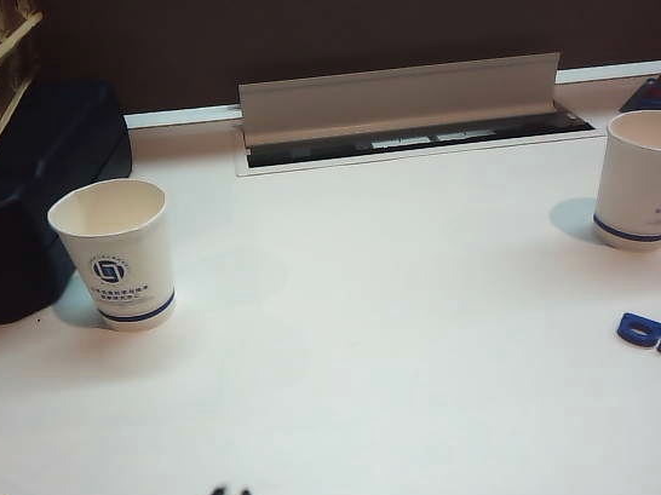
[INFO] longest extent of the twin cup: 0.102 m
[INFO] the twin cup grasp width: 0.064 m
